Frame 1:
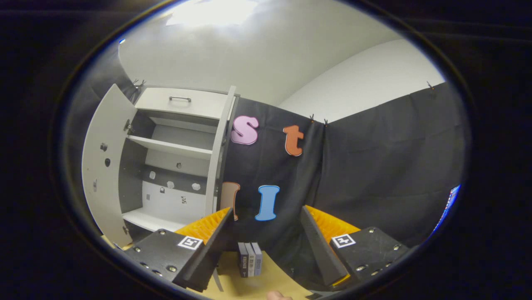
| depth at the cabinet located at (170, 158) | 667 mm |
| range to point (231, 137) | 829 mm |
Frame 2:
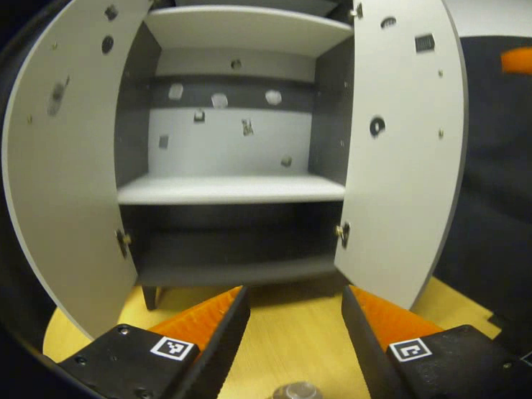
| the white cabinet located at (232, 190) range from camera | 464 mm |
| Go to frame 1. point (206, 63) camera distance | 1579 mm |
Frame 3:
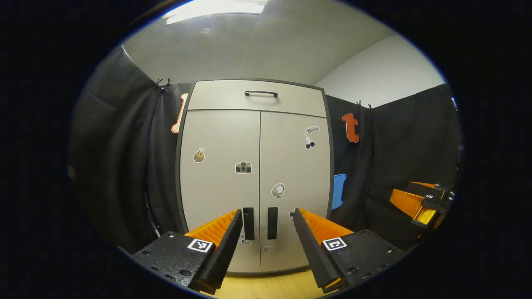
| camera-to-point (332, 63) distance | 1508 mm |
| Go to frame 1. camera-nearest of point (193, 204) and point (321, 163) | Point (193, 204) |
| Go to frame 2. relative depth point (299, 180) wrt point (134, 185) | 99 mm |
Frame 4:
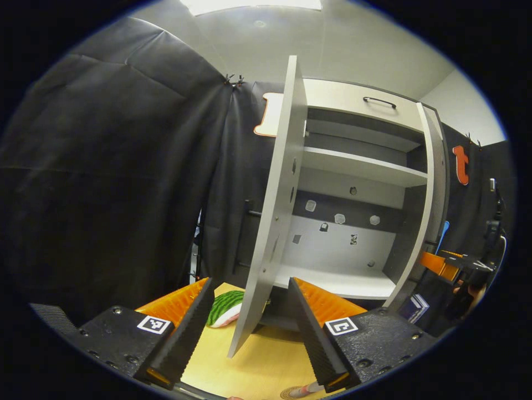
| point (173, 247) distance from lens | 657 mm |
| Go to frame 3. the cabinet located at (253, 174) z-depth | 377 mm |
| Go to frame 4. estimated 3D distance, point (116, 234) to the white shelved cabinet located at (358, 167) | 799 mm |
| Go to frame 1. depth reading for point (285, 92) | 2465 mm |
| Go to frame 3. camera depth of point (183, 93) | 677 mm |
